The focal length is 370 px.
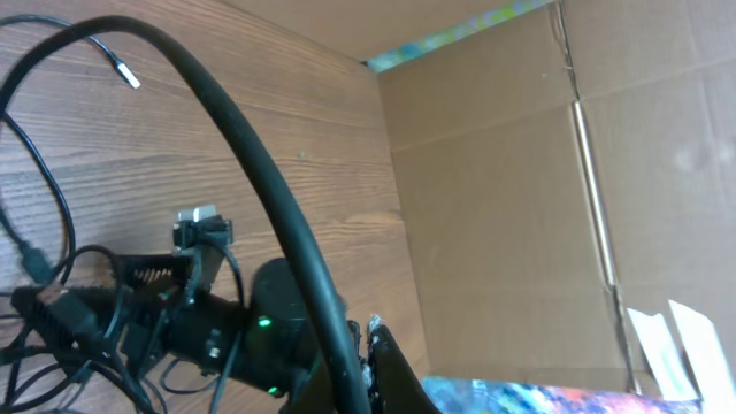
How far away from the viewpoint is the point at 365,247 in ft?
2.69

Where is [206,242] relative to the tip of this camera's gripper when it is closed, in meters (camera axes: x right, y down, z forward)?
(-0.132, -0.006, 0.210)

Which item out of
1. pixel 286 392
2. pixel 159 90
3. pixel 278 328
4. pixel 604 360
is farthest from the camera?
pixel 604 360

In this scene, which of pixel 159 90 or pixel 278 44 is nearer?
pixel 159 90

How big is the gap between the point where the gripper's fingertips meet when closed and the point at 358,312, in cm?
68.8

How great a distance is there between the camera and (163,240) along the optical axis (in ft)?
1.49

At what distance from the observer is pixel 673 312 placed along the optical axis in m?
0.72

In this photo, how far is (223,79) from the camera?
1.867ft

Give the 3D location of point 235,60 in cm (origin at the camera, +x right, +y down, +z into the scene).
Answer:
(-21.5, -23.6, 59.6)

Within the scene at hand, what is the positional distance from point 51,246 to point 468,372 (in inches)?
35.12

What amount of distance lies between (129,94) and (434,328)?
0.83 metres

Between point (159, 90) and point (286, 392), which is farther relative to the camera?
point (159, 90)

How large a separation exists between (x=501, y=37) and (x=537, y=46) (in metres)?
0.08

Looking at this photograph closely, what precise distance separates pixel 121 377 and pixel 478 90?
2.802 feet

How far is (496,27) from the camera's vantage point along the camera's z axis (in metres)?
0.85

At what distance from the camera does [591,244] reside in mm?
781

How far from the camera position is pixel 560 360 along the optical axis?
831mm

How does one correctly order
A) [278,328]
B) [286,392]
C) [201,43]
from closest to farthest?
[278,328], [286,392], [201,43]

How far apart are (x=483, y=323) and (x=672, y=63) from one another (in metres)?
0.66

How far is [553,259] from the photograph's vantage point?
82.1cm

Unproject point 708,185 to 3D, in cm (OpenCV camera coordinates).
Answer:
(62.5, -4.1, 68.0)

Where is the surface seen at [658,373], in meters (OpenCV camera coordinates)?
(0.582, 0.333, 0.743)

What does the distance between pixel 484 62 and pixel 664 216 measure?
492mm

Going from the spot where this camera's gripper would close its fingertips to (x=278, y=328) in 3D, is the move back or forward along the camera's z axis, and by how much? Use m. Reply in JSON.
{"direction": "forward", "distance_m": 0.171}

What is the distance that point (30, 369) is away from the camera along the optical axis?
1.091ft

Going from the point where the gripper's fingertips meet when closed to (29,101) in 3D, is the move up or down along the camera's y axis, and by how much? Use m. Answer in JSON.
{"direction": "up", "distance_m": 0.138}
